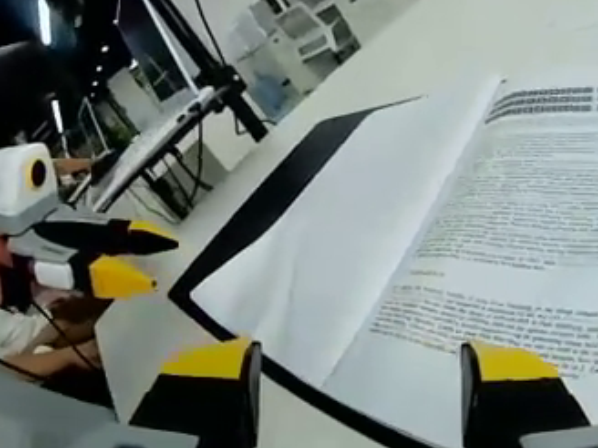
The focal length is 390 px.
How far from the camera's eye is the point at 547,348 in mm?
126

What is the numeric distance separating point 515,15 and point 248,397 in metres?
0.558

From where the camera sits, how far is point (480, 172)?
0.232 meters

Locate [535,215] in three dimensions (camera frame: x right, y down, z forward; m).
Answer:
(0.125, -0.002, 0.178)

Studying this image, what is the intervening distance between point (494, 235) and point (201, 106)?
0.442 meters

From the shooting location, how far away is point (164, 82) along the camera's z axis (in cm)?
64.0

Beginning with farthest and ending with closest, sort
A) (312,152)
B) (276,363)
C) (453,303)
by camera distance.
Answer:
(312,152), (276,363), (453,303)

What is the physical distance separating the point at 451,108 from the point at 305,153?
0.207 m

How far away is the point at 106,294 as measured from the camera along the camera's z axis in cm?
27.6

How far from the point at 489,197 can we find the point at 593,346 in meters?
0.119

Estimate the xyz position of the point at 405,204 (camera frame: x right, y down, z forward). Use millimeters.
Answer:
(75, -13, 263)

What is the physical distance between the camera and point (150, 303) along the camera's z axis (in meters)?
0.442

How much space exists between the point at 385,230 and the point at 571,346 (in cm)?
15.2

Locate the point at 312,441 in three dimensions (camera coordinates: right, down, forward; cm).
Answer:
(0.3, 11.5, 17.9)

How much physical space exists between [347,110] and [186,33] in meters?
0.361

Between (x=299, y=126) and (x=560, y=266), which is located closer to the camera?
(x=560, y=266)

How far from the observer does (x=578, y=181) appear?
0.560 feet

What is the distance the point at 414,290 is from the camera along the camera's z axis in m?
0.200

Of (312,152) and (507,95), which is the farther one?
(312,152)

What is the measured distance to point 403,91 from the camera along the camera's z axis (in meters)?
0.440

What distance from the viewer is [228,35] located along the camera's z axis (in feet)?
13.102

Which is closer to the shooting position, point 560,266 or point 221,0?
point 560,266

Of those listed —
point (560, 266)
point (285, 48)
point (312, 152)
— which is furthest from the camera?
point (285, 48)
